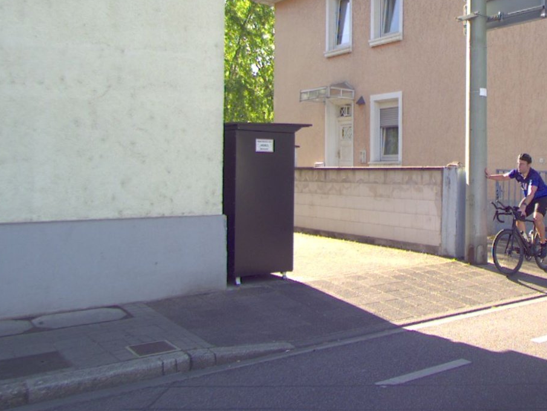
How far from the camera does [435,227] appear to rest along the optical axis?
9984mm

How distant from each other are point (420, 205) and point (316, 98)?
898 cm

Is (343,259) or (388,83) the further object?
(388,83)

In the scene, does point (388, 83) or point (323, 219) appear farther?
point (388, 83)

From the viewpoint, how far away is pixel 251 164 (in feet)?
25.0

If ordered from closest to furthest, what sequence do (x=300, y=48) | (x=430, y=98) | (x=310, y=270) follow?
1. (x=310, y=270)
2. (x=430, y=98)
3. (x=300, y=48)

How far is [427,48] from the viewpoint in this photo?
1464 cm

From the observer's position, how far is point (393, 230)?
430 inches

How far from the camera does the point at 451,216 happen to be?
9.64 metres

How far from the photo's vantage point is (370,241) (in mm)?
11333

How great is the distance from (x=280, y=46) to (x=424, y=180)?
1188cm

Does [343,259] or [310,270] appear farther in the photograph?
[343,259]

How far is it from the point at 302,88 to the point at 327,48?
5.02ft

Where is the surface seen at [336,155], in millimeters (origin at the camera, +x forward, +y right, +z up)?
(18504, 2000, 1497)

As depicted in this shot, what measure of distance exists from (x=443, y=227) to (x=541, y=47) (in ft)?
16.1

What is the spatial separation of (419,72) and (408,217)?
18.7 feet

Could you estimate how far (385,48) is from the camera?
630 inches

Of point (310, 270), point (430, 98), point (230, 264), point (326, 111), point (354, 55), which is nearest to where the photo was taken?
point (230, 264)

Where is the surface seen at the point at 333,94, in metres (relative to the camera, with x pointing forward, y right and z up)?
(16.84, 1.70, 3.03)

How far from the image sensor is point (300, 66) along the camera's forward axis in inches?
776

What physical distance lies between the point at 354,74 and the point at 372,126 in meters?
1.73

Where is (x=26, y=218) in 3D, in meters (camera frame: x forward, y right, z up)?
(6.39, -2.38, -0.11)

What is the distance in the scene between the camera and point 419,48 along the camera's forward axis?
14.9m
